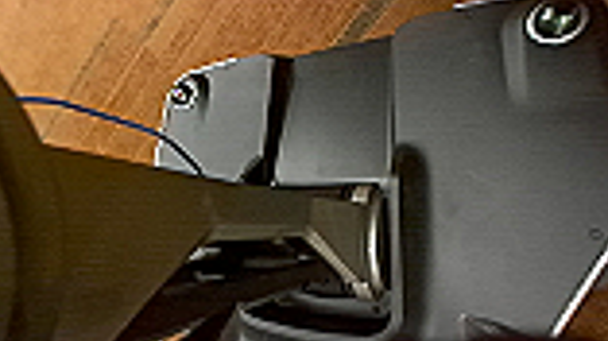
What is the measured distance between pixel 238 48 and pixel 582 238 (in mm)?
838

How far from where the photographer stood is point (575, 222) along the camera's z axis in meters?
0.341

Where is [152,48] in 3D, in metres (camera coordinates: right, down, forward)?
(-0.457, -0.371, 1.056)

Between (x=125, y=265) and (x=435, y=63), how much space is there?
419 millimetres

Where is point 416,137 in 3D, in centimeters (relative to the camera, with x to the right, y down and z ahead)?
(13.4, -3.9, 41.9)

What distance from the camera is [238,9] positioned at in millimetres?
938

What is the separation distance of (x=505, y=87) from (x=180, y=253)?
395 millimetres

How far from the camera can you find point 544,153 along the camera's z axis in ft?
1.206

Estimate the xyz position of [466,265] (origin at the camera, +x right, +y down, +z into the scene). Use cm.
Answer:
(16.9, 9.9, 36.6)

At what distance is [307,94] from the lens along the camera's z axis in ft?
1.820

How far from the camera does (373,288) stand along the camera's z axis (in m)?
0.331

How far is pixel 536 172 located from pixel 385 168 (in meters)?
0.161

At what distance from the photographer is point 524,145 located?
376 mm

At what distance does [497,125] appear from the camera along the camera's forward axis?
0.390 m

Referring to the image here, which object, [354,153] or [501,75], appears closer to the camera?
[501,75]

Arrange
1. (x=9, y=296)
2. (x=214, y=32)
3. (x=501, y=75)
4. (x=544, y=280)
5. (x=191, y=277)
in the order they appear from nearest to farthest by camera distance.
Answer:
(x=9, y=296) < (x=191, y=277) < (x=544, y=280) < (x=501, y=75) < (x=214, y=32)

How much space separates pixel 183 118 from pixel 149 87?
0.543 m

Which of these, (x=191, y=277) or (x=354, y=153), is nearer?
(x=191, y=277)

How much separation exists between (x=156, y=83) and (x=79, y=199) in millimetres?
1030

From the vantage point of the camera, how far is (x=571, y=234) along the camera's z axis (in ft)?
1.117

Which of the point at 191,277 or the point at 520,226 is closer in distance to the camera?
the point at 191,277

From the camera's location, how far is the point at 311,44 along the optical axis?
83.7 cm

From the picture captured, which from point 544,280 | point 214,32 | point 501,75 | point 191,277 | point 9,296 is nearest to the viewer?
point 9,296
